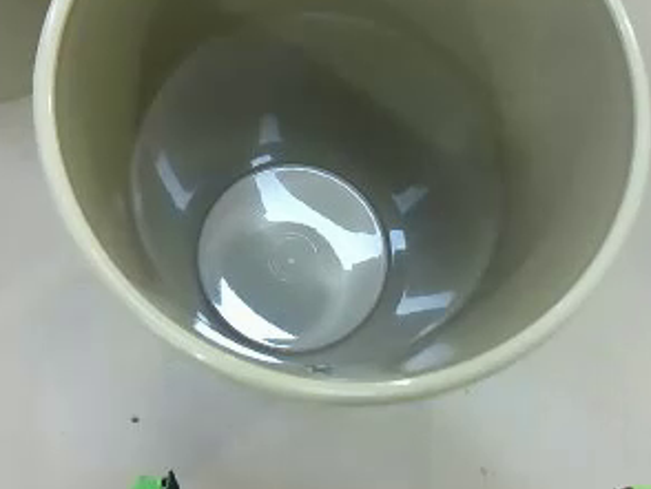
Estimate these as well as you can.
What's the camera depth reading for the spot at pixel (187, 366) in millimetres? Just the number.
251
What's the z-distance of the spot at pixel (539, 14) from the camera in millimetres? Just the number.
127
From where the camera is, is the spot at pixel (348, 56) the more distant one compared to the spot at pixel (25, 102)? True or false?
False.
